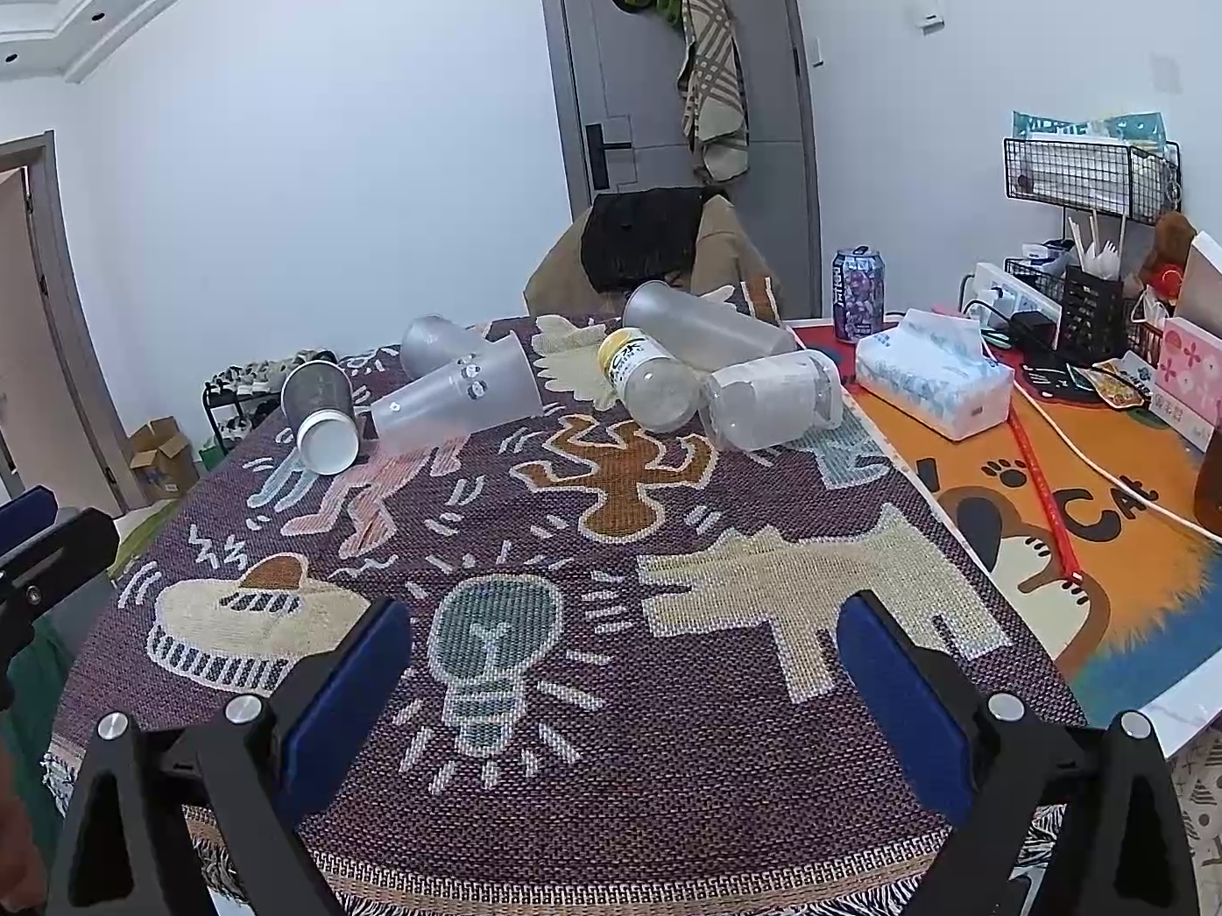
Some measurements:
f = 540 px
* **object width the frosted cup @ [483, 392]:** 0.068 m
* **the woven cloth @ [624, 756] vs the frosted cup @ [483, 392] nearer:** The woven cloth
* **the purple can @ [858, 274] or the tissue pack @ [930, 369] nearer camera:** The tissue pack
